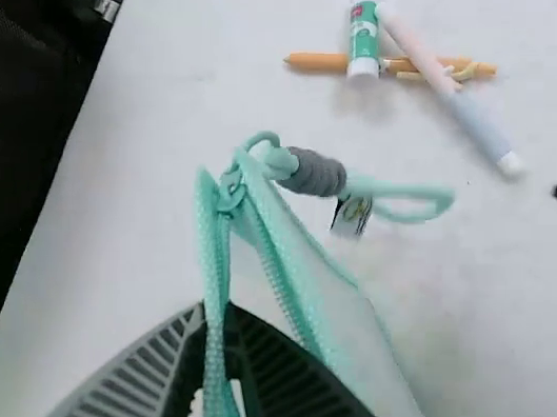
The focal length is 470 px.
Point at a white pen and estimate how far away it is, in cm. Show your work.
Pixel: (494, 145)
Endpoints: (376, 7), (518, 174)
Apparent size = √((518 - 376)² + (174 - 7)²) = 219 px
Real size ≈ 14.4 cm
Depth = focal length · real size / apparent size = 470 · 14.4 / 219 = 30.9 cm
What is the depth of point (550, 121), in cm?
29.0
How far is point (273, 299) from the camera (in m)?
0.359
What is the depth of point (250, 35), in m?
0.405
